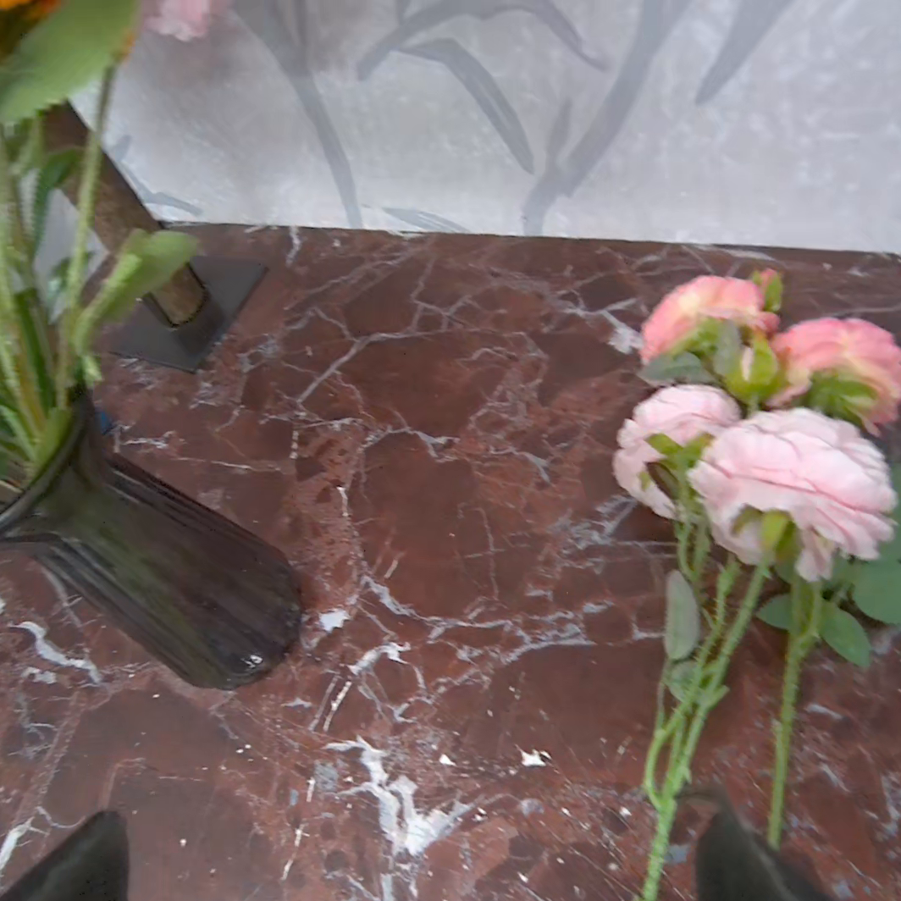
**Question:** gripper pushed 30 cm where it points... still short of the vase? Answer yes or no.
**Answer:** no

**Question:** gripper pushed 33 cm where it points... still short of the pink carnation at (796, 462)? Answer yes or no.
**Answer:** no

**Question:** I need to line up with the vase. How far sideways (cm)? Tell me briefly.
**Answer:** Close to 12.6 cm to the left.

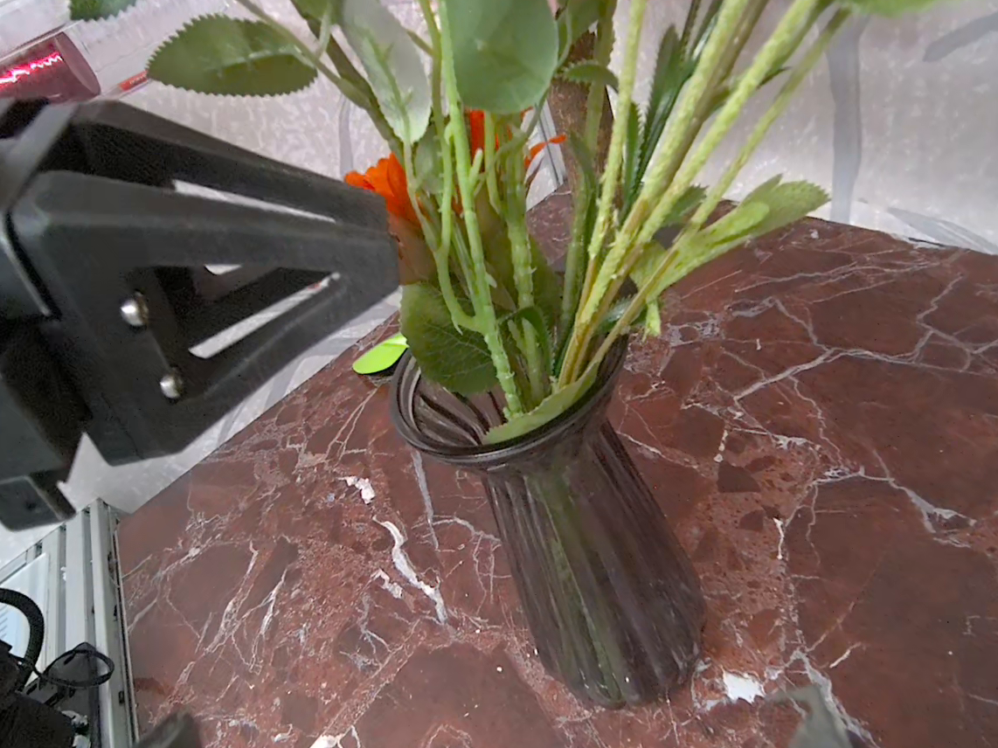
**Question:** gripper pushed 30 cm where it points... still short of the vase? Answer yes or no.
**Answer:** no

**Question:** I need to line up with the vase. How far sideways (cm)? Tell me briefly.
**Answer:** Close to 4.7 cm to the right.

